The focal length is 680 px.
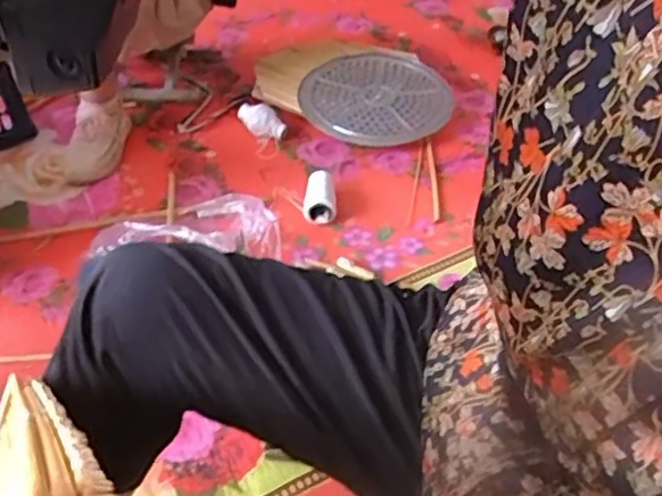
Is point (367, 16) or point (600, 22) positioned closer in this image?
point (600, 22)

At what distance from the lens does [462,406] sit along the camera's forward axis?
38.0cm

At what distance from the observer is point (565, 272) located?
0.883 feet

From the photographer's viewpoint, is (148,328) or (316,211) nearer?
(148,328)

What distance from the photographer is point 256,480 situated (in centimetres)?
79.7

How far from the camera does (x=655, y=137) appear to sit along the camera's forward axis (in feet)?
0.73

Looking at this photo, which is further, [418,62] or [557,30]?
[418,62]

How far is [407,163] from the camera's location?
1.33 meters

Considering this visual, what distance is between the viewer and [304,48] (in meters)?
1.78

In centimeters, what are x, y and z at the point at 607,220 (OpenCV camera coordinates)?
(10.1, -1.0, 24.9)

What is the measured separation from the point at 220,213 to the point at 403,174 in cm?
36.5

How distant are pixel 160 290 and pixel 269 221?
56.9 cm

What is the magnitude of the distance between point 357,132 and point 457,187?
25.7cm

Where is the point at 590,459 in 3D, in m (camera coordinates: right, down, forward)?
(0.105, 0.086, 0.276)

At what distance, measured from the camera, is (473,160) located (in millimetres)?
1317

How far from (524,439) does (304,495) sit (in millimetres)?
508

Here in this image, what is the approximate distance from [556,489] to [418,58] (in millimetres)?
1383

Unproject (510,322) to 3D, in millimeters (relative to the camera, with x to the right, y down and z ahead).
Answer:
(81, 34, 308)

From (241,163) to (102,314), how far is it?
0.84m

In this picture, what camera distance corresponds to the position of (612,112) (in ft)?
0.76

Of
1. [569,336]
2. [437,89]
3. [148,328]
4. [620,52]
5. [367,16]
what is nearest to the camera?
[620,52]

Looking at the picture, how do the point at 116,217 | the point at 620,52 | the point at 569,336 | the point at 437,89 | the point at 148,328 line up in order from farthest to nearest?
the point at 437,89 > the point at 116,217 > the point at 148,328 > the point at 569,336 > the point at 620,52

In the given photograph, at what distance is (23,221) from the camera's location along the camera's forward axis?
1.17 m
